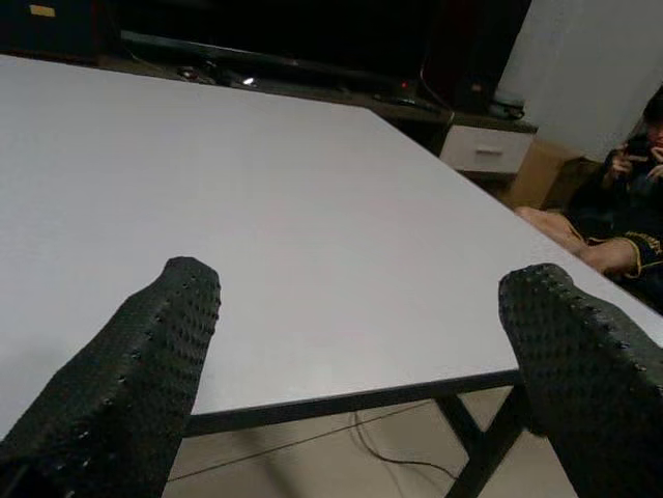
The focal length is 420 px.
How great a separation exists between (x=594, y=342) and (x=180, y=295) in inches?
2.89

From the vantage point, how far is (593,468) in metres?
0.070

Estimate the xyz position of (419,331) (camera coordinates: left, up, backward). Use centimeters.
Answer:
(-6.1, -6.0, -28.6)

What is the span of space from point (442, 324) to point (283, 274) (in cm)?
12.0

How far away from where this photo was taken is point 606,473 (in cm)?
6.7

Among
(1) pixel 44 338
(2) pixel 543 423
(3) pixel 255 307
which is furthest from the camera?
(3) pixel 255 307

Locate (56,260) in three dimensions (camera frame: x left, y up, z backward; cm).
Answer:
(17.1, -1.1, -26.1)

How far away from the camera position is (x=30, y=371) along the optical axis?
195mm

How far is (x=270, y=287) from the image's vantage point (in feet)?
0.953

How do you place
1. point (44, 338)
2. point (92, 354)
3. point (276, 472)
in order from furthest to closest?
point (276, 472) → point (44, 338) → point (92, 354)

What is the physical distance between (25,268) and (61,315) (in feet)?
0.161

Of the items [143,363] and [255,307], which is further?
[255,307]

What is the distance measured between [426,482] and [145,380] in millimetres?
1058

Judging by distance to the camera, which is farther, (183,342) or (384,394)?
(384,394)

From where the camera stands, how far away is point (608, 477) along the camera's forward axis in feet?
0.219

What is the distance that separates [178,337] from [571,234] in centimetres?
142.2

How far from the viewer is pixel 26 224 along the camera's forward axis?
285 mm

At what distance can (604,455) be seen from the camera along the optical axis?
68 millimetres

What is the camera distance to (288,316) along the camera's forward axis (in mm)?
268

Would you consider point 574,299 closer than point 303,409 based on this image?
Yes

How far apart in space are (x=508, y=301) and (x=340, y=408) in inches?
6.08

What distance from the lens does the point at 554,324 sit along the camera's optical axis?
0.268 ft

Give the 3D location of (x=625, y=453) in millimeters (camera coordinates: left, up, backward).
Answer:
(-45, -32, -64)
